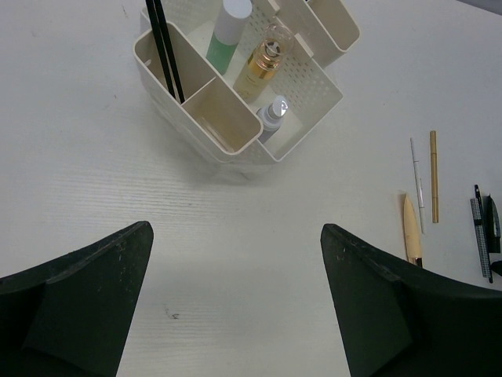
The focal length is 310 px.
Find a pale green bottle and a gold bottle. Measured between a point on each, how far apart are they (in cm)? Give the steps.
Pale green bottle: at (228, 31), depth ≈ 31.7 cm
Gold bottle: at (263, 67), depth ≈ 33.3 cm
Offset across the image ≈ 4.8 cm
Depth offset = 33.3 - 31.7 = 1.6 cm
Total distance = sqrt(offset across the image^2 + depth offset^2) = sqrt(4.8^2 + 1.6^2) = 5.1 cm
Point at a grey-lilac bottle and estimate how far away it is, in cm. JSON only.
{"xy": [272, 118], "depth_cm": 31.7}
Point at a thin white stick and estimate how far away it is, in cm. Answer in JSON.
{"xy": [417, 185], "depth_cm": 47.8}
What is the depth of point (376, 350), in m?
0.09
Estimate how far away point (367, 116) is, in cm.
47.1
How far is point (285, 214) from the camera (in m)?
0.41
